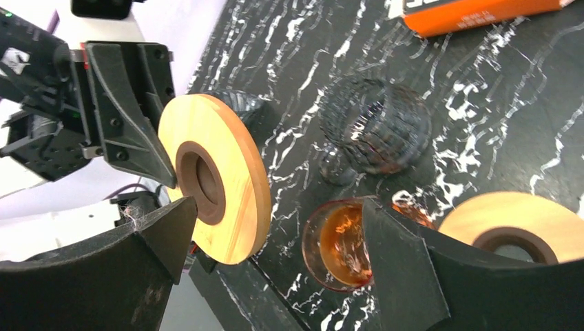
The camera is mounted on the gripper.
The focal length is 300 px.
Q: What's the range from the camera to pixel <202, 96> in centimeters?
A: about 18.2 centimeters
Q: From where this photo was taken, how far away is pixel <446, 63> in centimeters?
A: about 33.5 centimeters
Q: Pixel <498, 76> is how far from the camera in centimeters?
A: about 29.9 centimeters
